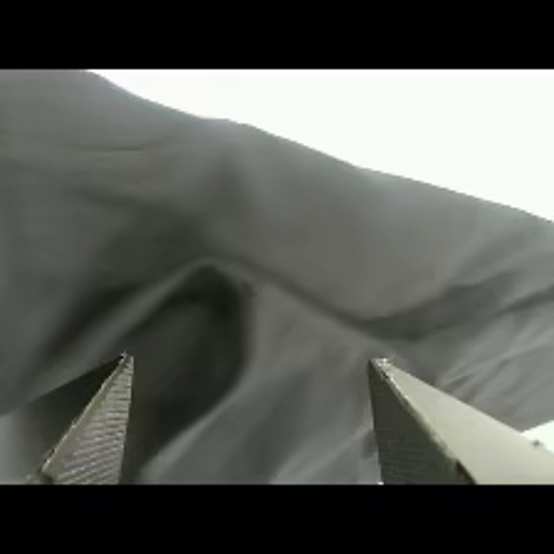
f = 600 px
| the spot at (396, 92) observed depth (cm) | 29.8 |
| the spot at (434, 87) z-depth (cm) | 31.5 |
| the spot at (223, 90) observed depth (cm) | 23.4 |
| which farther the spot at (268, 92) vs the spot at (456, 137) | spot at (456, 137) |
| dist the spot at (268, 92) to the spot at (414, 122) (cm) | 10.1 |
| closest to lens, the spot at (414, 122) or the spot at (268, 97) | spot at (268, 97) |
